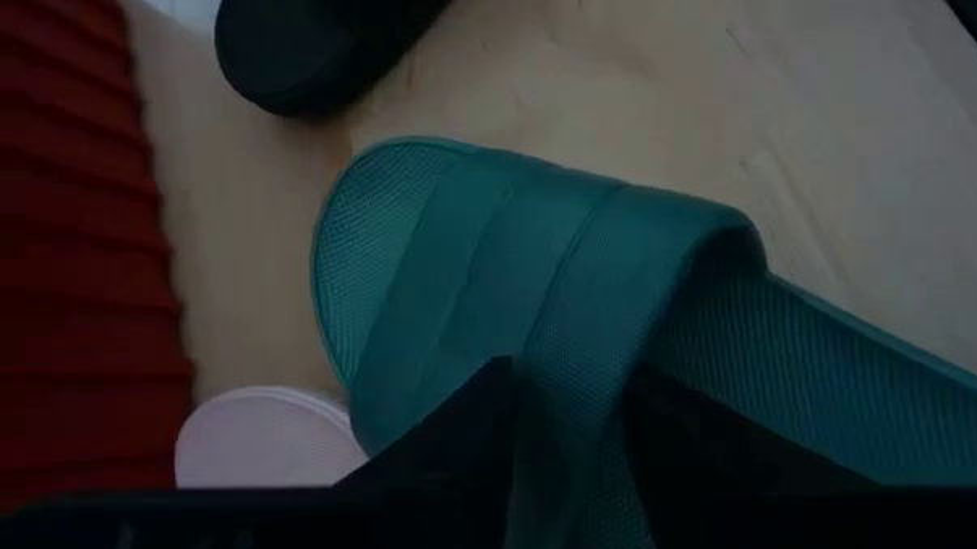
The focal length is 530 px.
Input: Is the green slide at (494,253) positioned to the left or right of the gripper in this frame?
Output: left
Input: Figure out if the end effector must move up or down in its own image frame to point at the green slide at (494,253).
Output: up
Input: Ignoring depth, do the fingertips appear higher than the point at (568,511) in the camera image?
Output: yes
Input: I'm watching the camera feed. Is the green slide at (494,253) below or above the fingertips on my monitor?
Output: above
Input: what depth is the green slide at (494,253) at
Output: approx. 4.3 inches
